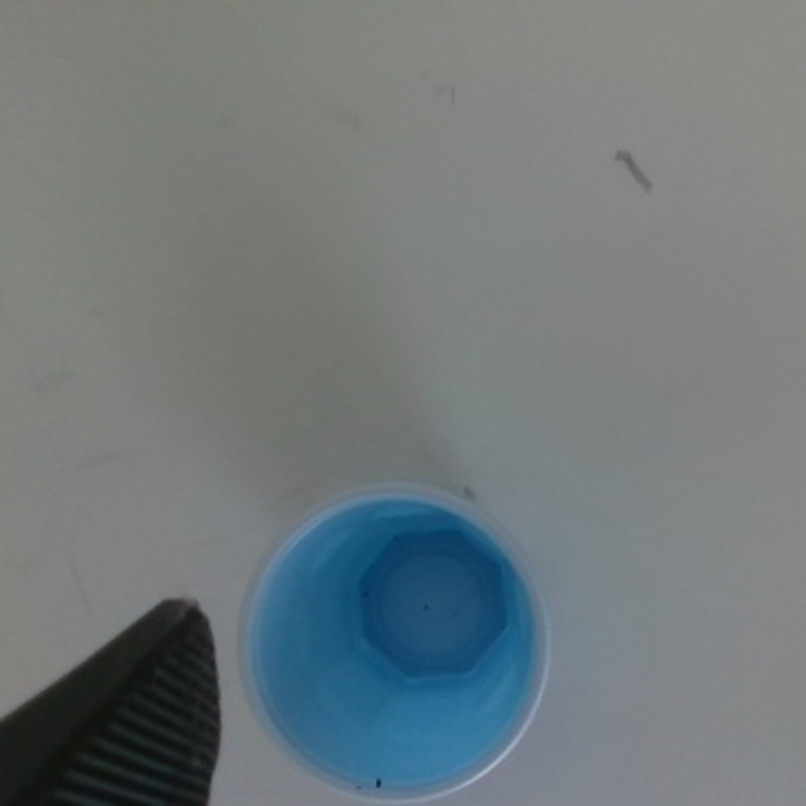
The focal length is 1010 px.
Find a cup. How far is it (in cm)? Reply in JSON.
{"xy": [397, 639], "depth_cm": 31.7}
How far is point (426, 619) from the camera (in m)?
0.317
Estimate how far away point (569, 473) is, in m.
0.318
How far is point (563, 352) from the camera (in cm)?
32.2
